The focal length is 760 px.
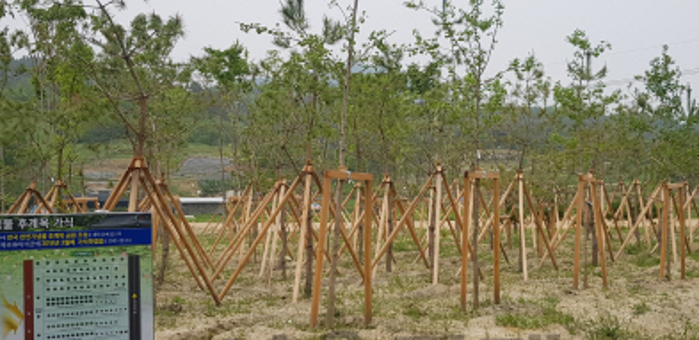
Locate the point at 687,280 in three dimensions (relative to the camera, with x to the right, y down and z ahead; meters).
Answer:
(5.39, 1.76, 11.81)

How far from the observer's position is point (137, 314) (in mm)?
4238

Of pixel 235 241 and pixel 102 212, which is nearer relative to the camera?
pixel 102 212

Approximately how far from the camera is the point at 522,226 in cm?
1144

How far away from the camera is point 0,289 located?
12.8 ft

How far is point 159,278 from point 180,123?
334 inches

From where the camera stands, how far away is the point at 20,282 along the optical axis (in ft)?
13.0

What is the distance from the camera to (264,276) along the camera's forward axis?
40.9ft

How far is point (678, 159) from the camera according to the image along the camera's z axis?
19.5 meters

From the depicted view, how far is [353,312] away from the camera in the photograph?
29.6 feet

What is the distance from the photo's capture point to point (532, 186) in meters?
16.6

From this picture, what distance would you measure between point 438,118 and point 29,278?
552 inches

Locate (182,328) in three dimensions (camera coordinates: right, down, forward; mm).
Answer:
(-1782, 1693, 8145)

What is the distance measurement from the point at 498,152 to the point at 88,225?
18.4 meters

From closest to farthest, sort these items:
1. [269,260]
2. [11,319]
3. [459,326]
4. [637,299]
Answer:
[11,319] → [459,326] → [637,299] → [269,260]

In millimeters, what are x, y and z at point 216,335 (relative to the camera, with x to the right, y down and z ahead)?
(-1361, 1693, 7782)

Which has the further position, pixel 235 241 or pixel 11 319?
pixel 235 241

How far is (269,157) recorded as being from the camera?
2133 cm

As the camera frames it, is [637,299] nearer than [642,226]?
Yes

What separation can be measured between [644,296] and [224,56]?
721 cm

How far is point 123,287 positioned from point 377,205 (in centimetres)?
1437

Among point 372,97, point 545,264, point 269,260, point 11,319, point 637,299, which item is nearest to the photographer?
point 11,319

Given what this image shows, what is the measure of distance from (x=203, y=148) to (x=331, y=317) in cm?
4572
